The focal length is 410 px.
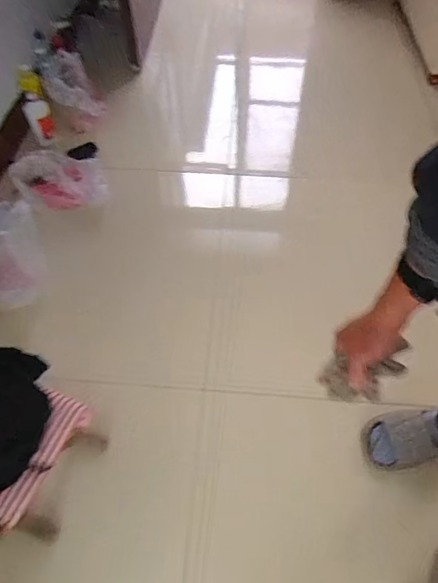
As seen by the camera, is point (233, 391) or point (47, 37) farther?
point (47, 37)

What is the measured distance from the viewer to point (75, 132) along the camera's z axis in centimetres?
153.7

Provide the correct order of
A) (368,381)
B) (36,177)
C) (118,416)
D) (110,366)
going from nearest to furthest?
(368,381), (118,416), (110,366), (36,177)

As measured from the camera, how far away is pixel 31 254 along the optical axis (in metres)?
1.114

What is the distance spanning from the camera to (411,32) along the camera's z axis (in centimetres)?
217.5

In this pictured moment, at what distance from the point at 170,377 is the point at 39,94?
1132 millimetres

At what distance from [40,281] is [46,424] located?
1.896 feet

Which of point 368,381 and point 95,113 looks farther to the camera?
point 95,113

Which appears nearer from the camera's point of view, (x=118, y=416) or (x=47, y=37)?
(x=118, y=416)

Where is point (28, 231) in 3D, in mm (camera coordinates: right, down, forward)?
(-504, -160, 1087)

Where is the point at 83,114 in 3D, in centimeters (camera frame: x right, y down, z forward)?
(-50.8, -66.0, 153.3)

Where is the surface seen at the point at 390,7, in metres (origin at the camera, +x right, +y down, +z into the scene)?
(0.869, -1.443, 2.079)

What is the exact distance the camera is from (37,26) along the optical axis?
4.854 feet

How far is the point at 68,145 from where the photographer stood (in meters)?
1.542

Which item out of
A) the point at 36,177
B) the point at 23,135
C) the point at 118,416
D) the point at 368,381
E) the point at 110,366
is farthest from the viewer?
the point at 23,135

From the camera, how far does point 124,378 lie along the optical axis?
3.429 feet

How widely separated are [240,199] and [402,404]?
1559 mm

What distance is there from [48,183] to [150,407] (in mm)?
825

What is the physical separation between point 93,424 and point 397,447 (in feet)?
2.214

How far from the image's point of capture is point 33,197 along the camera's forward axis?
4.316 feet

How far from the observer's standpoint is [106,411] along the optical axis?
95.9 centimetres

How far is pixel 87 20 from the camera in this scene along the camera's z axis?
209.8 centimetres

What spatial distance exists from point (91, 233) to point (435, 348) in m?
1.144
